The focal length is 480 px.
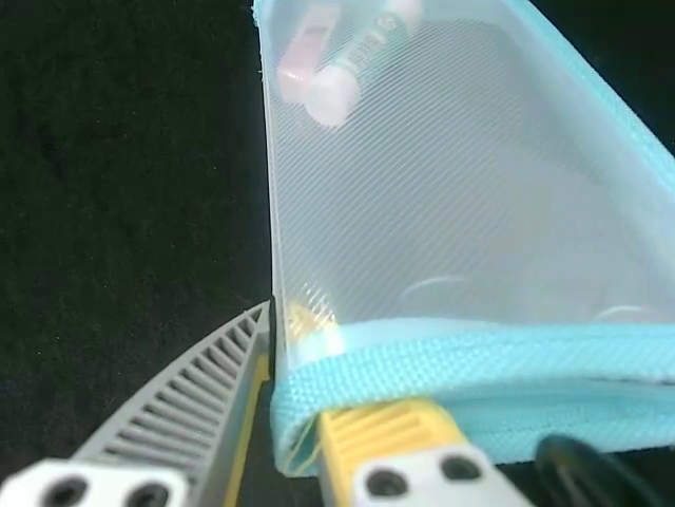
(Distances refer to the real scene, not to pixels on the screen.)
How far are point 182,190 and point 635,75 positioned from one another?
23.6 centimetres

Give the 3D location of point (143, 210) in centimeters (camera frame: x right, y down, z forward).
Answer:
(-9.4, -1.9, 24.8)

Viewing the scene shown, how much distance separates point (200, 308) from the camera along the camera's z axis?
0.251m

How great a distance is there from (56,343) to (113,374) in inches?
1.34

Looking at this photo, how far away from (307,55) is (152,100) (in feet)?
0.268

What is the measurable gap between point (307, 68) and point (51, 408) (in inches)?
8.72

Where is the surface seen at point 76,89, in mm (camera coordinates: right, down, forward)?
(-127, -80, 244)

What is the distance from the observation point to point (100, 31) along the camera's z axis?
24.2cm

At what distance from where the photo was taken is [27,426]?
0.257 m

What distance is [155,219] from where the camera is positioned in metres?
0.248

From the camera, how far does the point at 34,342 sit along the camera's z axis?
0.834 ft

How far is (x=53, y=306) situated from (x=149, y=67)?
0.134m

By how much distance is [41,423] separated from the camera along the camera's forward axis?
0.257 m

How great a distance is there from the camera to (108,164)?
0.246m

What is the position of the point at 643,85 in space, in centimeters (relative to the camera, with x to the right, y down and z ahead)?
(15.9, -8.1, 24.0)

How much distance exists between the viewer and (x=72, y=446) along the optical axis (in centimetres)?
25.7

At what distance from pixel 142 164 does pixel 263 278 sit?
8.5 centimetres

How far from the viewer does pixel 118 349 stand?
253mm
